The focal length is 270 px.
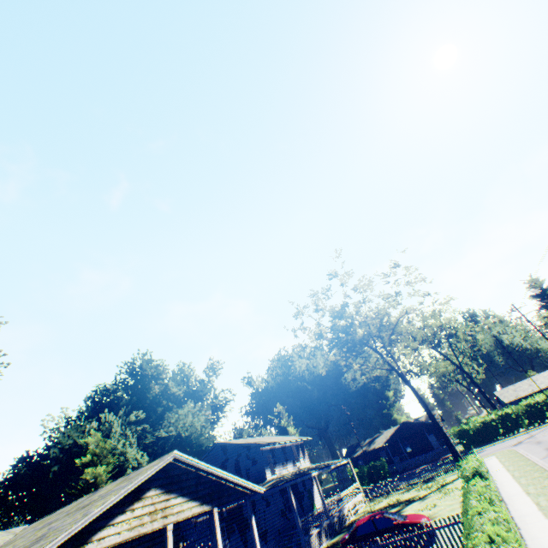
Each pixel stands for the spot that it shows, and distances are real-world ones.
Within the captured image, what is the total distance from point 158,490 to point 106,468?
26.7m

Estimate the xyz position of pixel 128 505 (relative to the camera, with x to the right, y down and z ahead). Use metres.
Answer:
(-5.04, 8.00, 9.46)

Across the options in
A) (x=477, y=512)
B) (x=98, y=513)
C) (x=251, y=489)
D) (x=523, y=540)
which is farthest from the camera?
(x=251, y=489)

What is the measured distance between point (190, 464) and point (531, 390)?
6407cm

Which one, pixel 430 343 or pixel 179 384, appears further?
pixel 430 343

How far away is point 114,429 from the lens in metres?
34.9

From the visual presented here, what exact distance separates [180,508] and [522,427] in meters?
49.2

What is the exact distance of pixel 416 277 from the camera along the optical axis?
99.9 ft

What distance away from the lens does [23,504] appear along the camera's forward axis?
3331cm

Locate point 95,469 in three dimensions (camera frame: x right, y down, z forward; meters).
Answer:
(-18.44, 20.21, 28.30)

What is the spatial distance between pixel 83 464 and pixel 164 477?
2684 centimetres

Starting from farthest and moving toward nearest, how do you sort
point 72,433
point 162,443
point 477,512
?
point 162,443 → point 72,433 → point 477,512

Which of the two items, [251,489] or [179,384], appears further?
[179,384]

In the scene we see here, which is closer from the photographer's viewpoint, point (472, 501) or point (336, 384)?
point (472, 501)

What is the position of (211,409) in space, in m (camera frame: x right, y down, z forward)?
(-10.16, 21.92, 44.25)

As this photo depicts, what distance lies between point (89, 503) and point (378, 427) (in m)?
82.3

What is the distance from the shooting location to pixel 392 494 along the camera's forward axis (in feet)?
98.4

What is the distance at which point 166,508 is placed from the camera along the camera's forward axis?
34.3 ft

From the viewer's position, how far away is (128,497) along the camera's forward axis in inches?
379

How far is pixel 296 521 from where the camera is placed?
19.7 m

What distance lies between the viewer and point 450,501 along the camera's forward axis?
750 inches

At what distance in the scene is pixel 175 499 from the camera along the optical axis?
35.7ft

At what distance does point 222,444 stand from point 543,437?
33.3m
